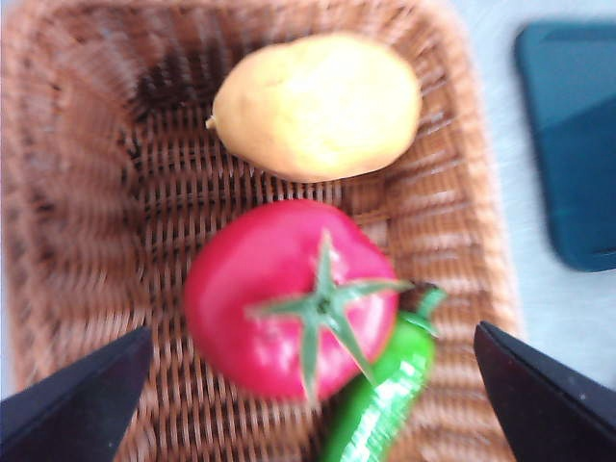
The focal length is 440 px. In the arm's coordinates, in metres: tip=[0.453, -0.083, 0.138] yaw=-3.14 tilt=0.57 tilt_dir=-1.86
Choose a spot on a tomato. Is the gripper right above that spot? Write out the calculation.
Tomato: at (284, 299)
Where the gripper would land: (304, 332)
Gap right in the image ≈ -0.007 m
Gap up in the image ≈ 0.011 m
Image right, in the arm's axes = (cos(yaw), sin(yaw)) = (cos(-3.14), sin(-3.14)) = (-1.000, -0.002)
Image up, in the arm's axes = (-sin(yaw), cos(yaw)) = (0.002, -1.000)
Move = gap right * image right + gap up * image up = -0.007 * (-1.000, -0.002) + 0.011 * (0.002, -1.000) = (0.007, -0.011) m
New position = tip + move = (0.453, -0.083) + (0.007, -0.011) = (0.460, -0.094) m
Distance to move = sqrt(0.007^2 + (-0.011)^2) = 0.013 m
Lined up (within 0.02 m)? 0.013 < 0.02, so yes
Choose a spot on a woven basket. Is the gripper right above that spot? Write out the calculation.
Woven basket: at (88, 192)
Where the gripper would land: (304, 332)
Gap right in the image ≈ -0.086 m
Gap up in the image ≈ 0.057 m
Image right, in the arm's axes = (cos(yaw), sin(yaw)) = (cos(-3.14), sin(-3.14)) = (-1.000, -0.002)
Image up, in the arm's axes = (-sin(yaw), cos(yaw)) = (0.002, -1.000)
Move = gap right * image right + gap up * image up = -0.086 * (-1.000, -0.002) + 0.057 * (0.002, -1.000) = (0.086, -0.057) m
New position = tip + move = (0.453, -0.083) + (0.086, -0.057) = (0.539, -0.140) m
Distance to move = sqrt(0.086^2 + (-0.057)^2) = 0.103 m
Lined up (within 0.02 m)? 0.103 >= 0.02, so no
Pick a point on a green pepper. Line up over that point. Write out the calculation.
Green pepper: at (385, 390)
Where the gripper would land: (304, 332)
Gap right in the image ≈ 0.043 m
Gap up in the image ≈ -0.027 m
Image right, in the arm's axes = (cos(yaw), sin(yaw)) = (cos(-3.14), sin(-3.14)) = (-1.000, -0.002)
Image up, in the arm's axes = (-sin(yaw), cos(yaw)) = (0.002, -1.000)
Move = gap right * image right + gap up * image up = 0.043 * (-1.000, -0.002) + (-0.027) * (0.002, -1.000) = (-0.043, 0.027) m
New position = tip + move = (0.453, -0.083) + (-0.043, 0.027) = (0.410, -0.056) m
Distance to move = sqrt((-0.043)^2 + 0.027^2) = 0.051 m
Lined up before the move (within 0.02 m)? 0.051 >= 0.02, so no
